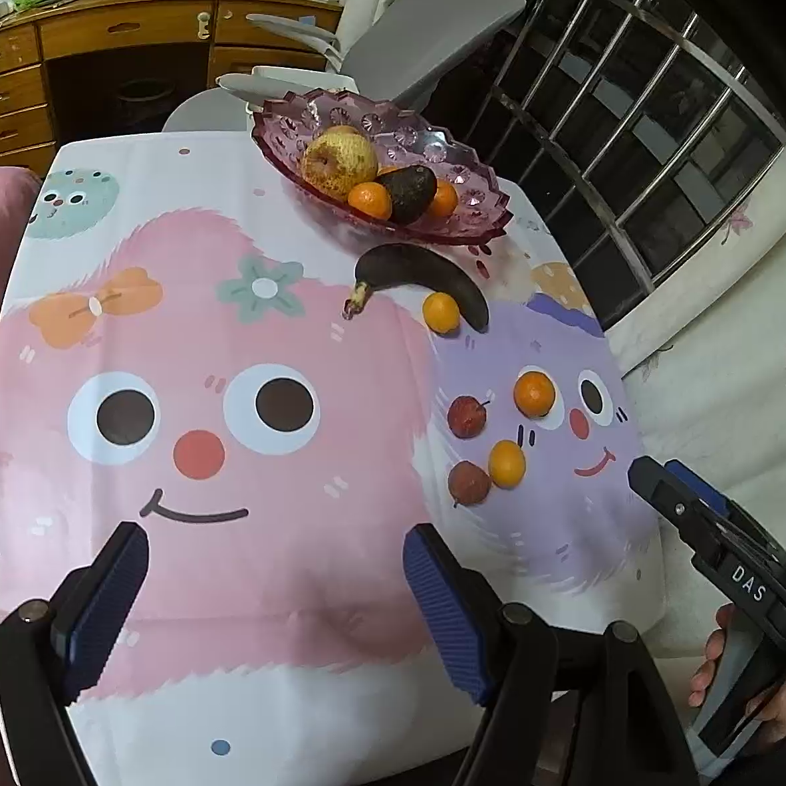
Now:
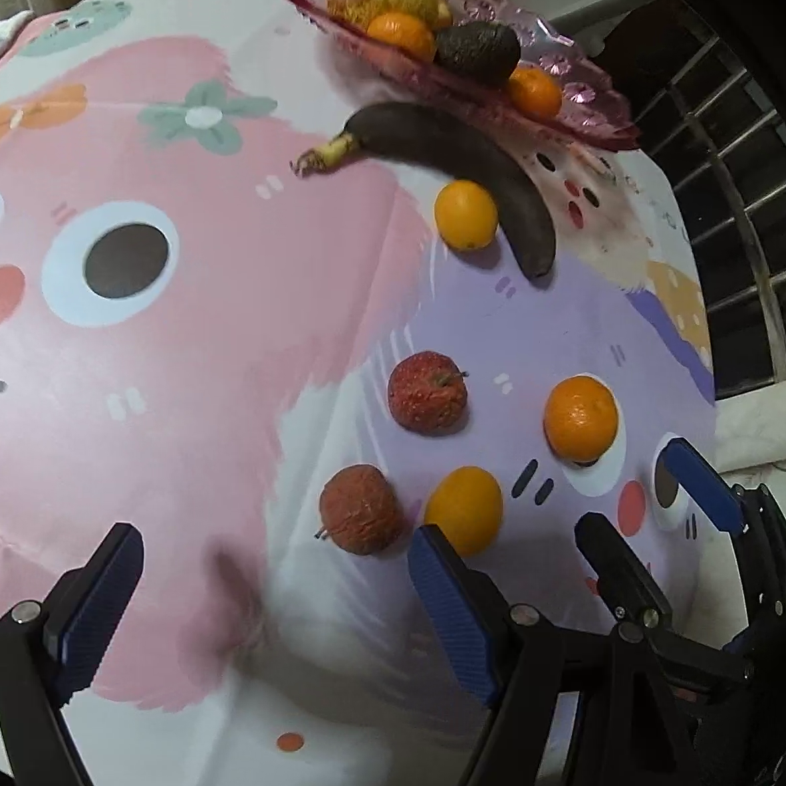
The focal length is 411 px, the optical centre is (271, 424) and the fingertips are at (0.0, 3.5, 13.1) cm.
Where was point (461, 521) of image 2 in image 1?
[511, 469]
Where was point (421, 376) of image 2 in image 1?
[467, 410]
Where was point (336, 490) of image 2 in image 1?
[455, 481]
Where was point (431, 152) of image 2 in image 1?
[407, 276]
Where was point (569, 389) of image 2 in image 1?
[524, 382]
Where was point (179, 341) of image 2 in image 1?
[345, 441]
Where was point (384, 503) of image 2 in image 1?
[479, 474]
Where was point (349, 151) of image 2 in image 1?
[366, 293]
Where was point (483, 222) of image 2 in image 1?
[454, 315]
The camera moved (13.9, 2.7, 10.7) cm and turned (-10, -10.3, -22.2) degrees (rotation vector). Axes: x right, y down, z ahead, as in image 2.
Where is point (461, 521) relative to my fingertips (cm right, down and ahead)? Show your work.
In image 1: (511, 469)
Lens distortion: too large to triangulate
Estimated depth ≈ 13.4 cm
Right of the camera ≈ 6.9 cm
Down from the camera ≈ 3.5 cm
From the fingertips = (right, down, depth) - fingertips = (6.9, 3.5, 13.4) - (0.0, 3.5, 13.1) = (6.9, 0.0, 0.3) cm
Between the fingers? no
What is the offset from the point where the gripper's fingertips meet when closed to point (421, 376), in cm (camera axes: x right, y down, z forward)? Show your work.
In image 1: (467, 410)
Lens distortion: too large to triangulate
Estimated depth ≈ 14.3 cm
Right of the camera ≈ 5.5 cm
Down from the camera ≈ -1.7 cm
From the fingertips = (right, down, depth) - fingertips = (5.5, -1.7, 14.3) - (0.0, 3.5, 13.1) = (5.5, -5.2, 1.2) cm
Between the fingers? no
